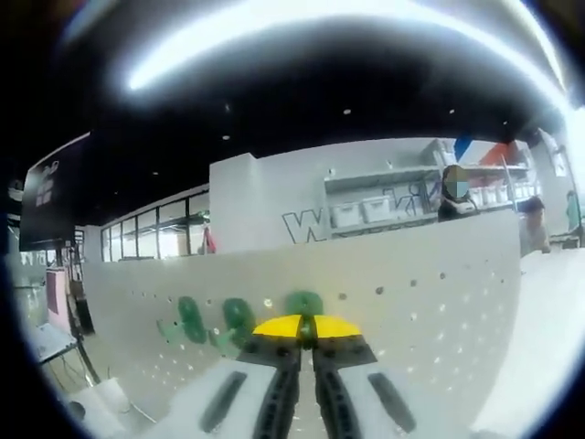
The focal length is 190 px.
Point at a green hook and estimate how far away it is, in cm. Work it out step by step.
Pixel: (304, 302)
Endpoints: (284, 303), (323, 303)
Apparent span = 323 − 284 = 39 px
Actual span ≈ 2.6 cm
Depth = focal length × actual span / apparent span = 190 × 2.6 / 39 = 12.7 cm
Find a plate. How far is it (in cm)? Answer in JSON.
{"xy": [439, 302], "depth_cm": 10.8}
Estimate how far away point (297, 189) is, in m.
2.767
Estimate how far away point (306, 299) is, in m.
0.121
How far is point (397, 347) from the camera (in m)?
0.108
